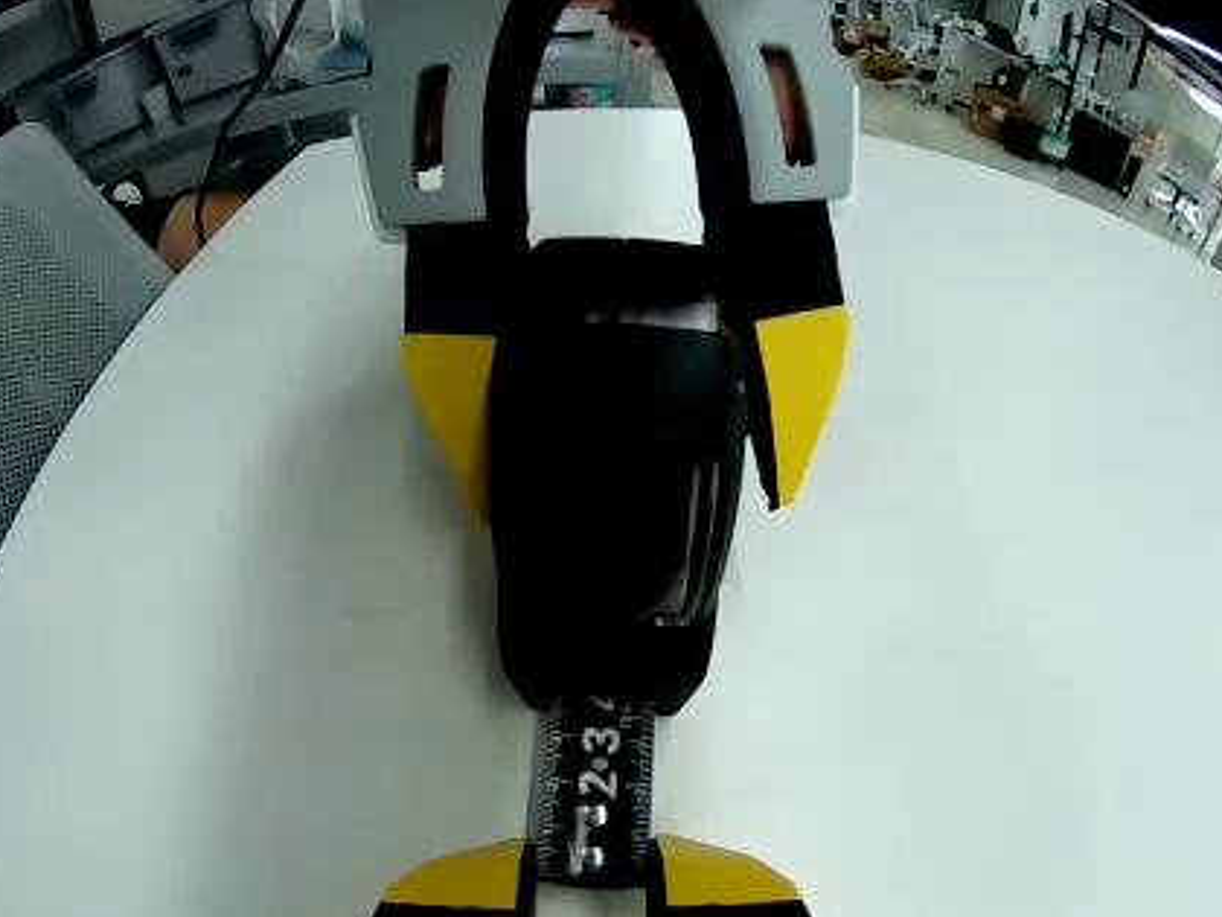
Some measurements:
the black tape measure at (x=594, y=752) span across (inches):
1
